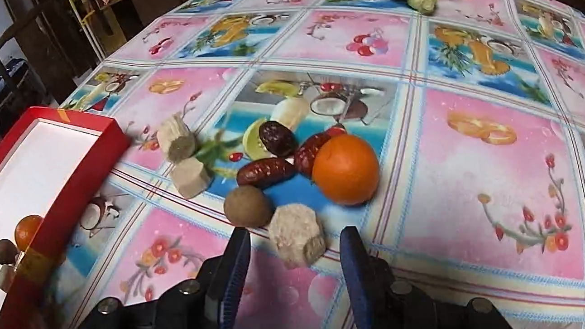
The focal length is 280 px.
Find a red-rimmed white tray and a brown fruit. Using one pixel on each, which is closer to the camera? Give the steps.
Red-rimmed white tray: at (73, 150), depth ≈ 21.8 cm
Brown fruit: at (277, 137), depth ≈ 16.1 cm
Compare the depths: 16.1 < 21.8
Closer to the camera: brown fruit
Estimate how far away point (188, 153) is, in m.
0.181
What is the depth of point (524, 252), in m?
0.102
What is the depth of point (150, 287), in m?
0.128
